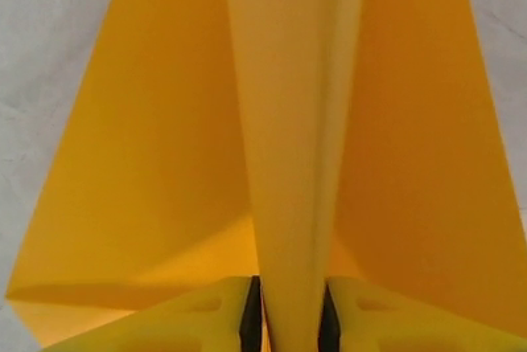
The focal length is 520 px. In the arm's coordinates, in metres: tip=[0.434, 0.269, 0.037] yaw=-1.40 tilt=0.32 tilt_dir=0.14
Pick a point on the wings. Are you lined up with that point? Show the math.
Wings: pixel (156, 131)
Spot straight below the gripper: (287, 252)
Gap right in the picture ≈ -0.027 m
Gap up in the picture ≈ 0.028 m
Picture right, in the arm's axes = (cos(yaw), sin(yaw)) = (cos(-1.40), sin(-1.40)) = (0.170, -0.985)
Picture up, in the arm's axes = (-sin(yaw), cos(yaw)) = (0.985, 0.170)
Move = gap right · picture right + gap up · picture up = -0.027 · (0.170, -0.985) + 0.028 · (0.985, 0.170) = (0.023, 0.031) m
Goal = tip + move = (0.434, 0.269) + (0.023, 0.031) = (0.457, 0.300) m
Length of the move = √(0.023² + 0.031²) = 0.039 m
Lined up (within 0.02 m)? 0.039 ≥ 0.02, so no
